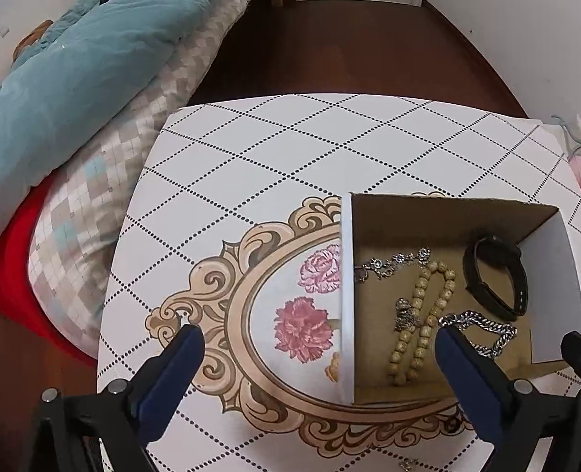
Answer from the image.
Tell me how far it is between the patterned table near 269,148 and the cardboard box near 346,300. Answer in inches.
7.7 inches
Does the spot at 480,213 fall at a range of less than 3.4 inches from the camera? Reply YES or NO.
NO
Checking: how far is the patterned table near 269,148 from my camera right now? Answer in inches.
11.1 inches
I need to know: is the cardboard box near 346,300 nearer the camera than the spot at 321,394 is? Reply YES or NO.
YES
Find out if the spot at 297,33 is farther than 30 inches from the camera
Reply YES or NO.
YES
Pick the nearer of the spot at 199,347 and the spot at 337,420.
the spot at 199,347
